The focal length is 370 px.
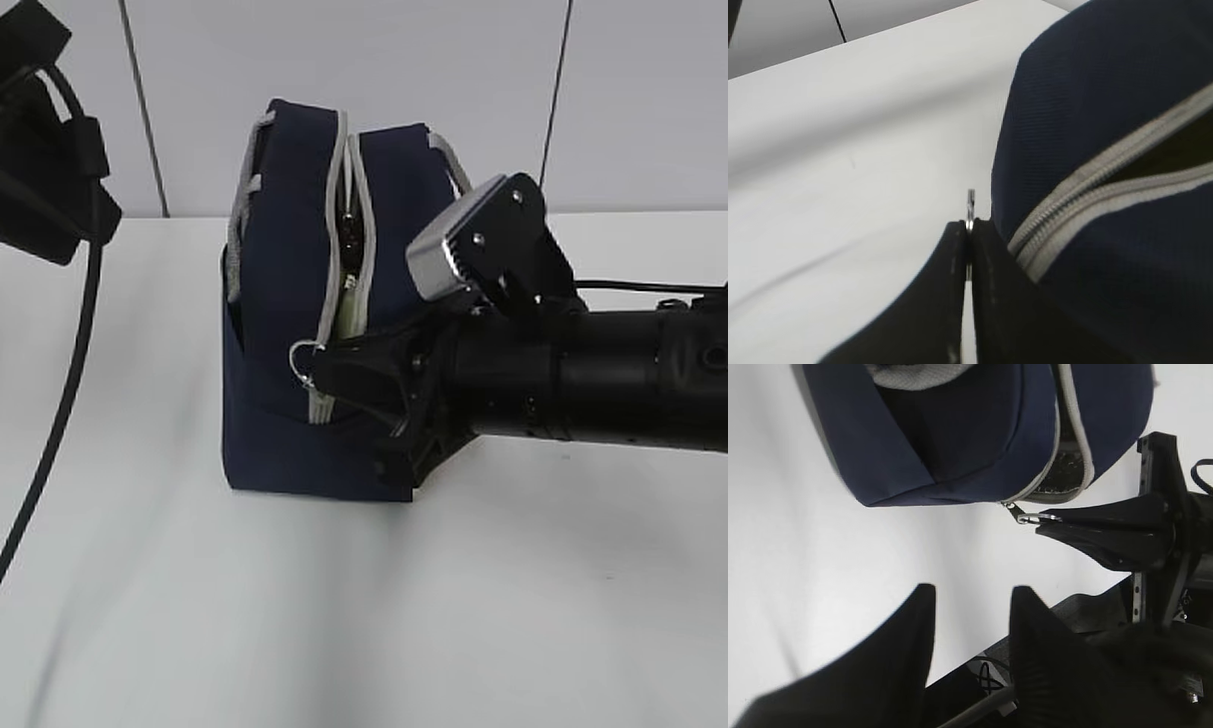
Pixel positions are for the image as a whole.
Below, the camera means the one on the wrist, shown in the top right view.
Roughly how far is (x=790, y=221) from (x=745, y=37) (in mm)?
432

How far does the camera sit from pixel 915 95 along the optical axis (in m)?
0.509

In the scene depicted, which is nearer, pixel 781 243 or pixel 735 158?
pixel 781 243

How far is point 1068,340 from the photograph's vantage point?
0.061m

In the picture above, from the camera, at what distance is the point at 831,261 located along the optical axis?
322 mm

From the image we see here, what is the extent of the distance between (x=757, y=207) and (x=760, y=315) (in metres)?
0.132

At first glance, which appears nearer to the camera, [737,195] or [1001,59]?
[737,195]

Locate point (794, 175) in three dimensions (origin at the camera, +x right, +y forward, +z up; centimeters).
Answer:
(-19.8, 41.7, -0.7)

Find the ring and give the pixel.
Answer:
[970, 201]

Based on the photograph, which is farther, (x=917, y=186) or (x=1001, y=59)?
(x=1001, y=59)

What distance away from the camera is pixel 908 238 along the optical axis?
33.0cm

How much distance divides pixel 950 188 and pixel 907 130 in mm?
122

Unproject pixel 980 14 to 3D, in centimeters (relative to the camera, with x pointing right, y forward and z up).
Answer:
(1.6, 68.8, 28.4)

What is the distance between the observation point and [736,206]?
389 mm

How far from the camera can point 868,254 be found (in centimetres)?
32.3

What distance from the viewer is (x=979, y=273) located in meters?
0.088

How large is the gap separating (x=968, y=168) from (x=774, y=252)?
0.197m

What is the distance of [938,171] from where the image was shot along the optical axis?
38.9cm
